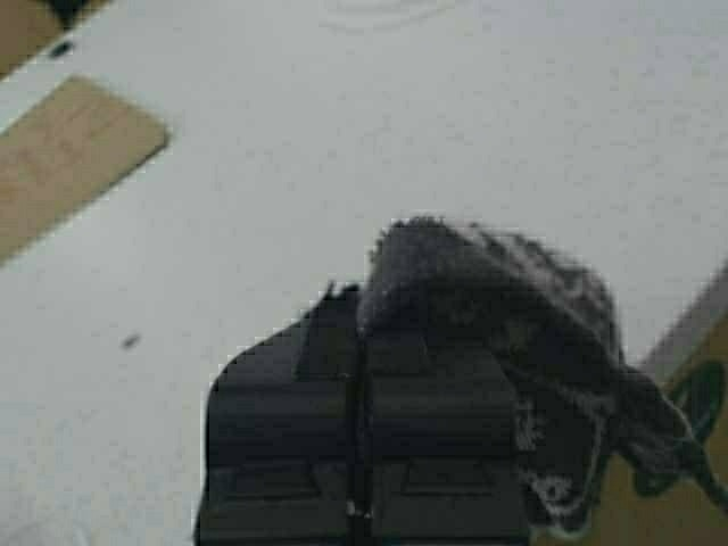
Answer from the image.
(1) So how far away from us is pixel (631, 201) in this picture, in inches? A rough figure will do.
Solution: 14 in
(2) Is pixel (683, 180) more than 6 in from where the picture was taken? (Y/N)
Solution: Y
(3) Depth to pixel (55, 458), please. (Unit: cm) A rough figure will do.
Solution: 38 cm
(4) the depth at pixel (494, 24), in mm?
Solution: 530 mm
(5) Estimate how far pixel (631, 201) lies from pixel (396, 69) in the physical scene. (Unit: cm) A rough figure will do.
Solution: 24 cm
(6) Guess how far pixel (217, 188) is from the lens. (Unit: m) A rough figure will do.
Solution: 0.51 m
